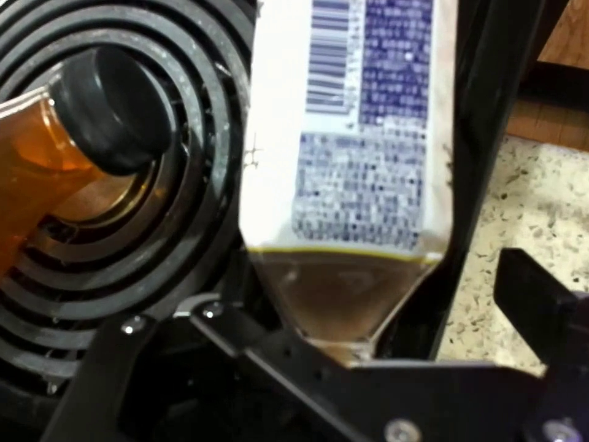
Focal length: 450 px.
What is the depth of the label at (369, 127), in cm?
12.1
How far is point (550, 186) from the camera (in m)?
0.209
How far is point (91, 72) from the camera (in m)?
0.136
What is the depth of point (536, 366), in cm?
19.8
